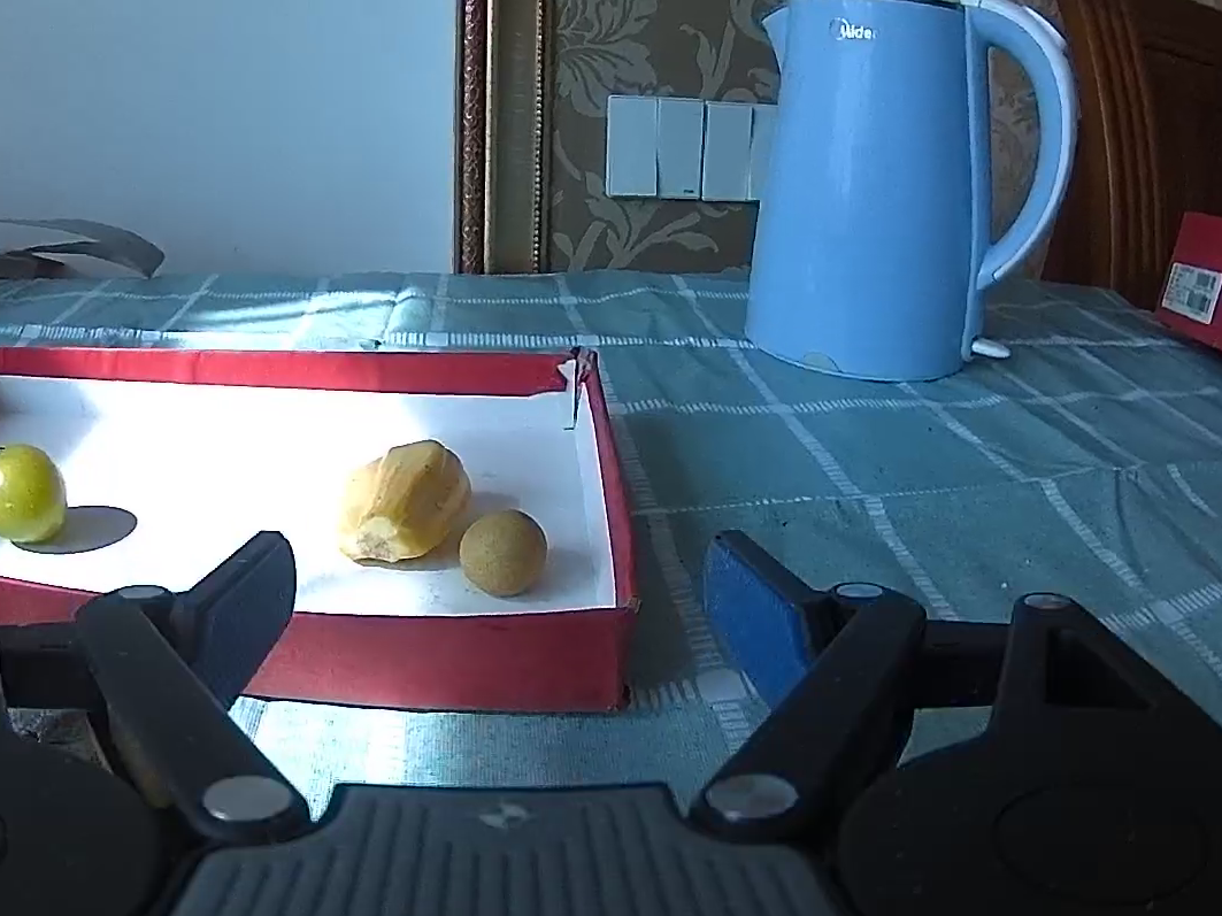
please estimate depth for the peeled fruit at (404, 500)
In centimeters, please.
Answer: That's 27.7 cm.
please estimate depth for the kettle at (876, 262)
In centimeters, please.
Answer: That's 46.3 cm.
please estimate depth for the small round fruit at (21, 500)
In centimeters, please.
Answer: That's 26.0 cm.
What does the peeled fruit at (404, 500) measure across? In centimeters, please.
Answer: The peeled fruit at (404, 500): about 5.0 cm.
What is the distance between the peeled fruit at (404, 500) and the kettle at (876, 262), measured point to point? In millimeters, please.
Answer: I get 324 mm.
